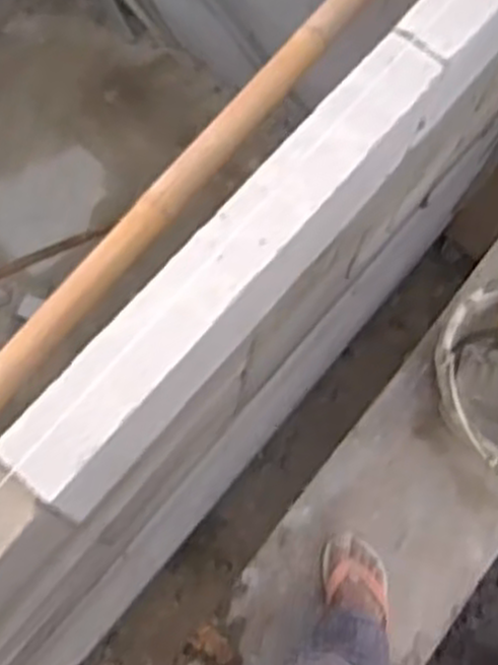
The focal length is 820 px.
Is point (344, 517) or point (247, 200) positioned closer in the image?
point (247, 200)

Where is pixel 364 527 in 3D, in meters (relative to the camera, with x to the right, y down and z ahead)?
(0.195, 0.329, 1.416)

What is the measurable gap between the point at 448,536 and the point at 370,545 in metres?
0.141

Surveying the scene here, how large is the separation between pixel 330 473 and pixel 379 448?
10.1 cm

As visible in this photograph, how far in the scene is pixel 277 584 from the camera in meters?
1.381

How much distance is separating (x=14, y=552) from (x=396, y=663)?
0.840 metres

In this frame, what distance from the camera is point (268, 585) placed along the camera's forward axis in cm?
137.9

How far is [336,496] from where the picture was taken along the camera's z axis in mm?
1426

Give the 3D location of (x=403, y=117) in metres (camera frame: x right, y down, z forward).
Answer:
(0.168, -0.235, 0.882)

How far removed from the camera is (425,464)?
1461 millimetres

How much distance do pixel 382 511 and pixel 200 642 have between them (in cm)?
37.3

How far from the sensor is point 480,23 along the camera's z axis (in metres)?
0.916

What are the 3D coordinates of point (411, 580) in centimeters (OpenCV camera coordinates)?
(26.9, 41.0, 139.5)

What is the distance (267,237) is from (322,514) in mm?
738

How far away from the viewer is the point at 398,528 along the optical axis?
4.674 feet

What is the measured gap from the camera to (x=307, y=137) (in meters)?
0.853

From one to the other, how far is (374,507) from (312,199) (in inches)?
30.06

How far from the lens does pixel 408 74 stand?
88.0 cm

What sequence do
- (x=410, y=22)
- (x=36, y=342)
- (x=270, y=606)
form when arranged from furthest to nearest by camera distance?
1. (x=36, y=342)
2. (x=270, y=606)
3. (x=410, y=22)

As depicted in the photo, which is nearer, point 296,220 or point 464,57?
point 296,220

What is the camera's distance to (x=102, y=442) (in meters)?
0.736

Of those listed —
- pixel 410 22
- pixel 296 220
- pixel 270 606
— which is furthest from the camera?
pixel 270 606

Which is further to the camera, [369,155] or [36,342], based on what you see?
[36,342]
